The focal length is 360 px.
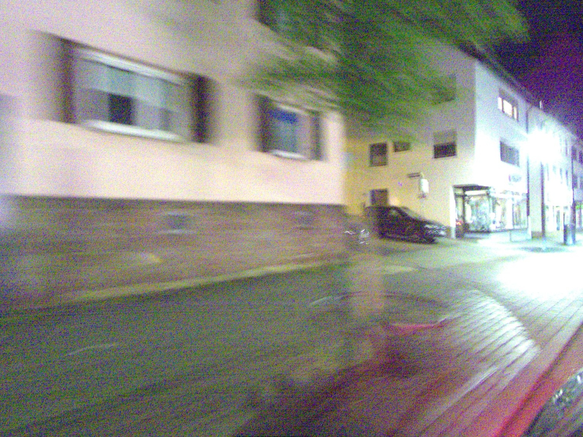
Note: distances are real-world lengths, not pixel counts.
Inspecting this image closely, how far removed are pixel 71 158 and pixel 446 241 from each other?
1563 cm

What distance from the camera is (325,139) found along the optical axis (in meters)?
9.69

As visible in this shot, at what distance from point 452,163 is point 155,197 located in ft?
54.9

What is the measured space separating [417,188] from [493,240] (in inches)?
179

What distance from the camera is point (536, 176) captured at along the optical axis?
27.7m

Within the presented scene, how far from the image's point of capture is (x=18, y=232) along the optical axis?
489cm

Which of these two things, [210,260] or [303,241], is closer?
[210,260]

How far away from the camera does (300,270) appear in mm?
8809

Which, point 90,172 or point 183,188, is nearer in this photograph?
point 90,172

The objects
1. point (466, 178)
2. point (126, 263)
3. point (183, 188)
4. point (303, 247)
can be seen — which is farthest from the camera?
point (466, 178)

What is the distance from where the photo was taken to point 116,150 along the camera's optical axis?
5937 mm

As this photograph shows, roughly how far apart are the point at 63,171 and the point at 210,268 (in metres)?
3.04

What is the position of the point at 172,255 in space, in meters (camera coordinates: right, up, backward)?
(-2.18, -0.65, -6.57)

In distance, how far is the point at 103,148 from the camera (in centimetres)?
580

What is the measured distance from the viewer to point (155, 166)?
643 cm

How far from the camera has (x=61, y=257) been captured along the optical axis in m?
5.26

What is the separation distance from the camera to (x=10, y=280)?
15.9 ft

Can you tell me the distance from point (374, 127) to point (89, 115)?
14.8ft

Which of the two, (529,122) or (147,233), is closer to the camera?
(147,233)

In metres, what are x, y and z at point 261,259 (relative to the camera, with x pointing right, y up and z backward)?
(-0.67, -0.89, -8.09)

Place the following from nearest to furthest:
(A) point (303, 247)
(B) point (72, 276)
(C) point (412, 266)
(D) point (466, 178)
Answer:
1. (B) point (72, 276)
2. (A) point (303, 247)
3. (C) point (412, 266)
4. (D) point (466, 178)

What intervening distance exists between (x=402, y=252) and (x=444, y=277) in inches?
163

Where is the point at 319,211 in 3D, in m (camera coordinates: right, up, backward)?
(0.71, 0.17, -9.40)
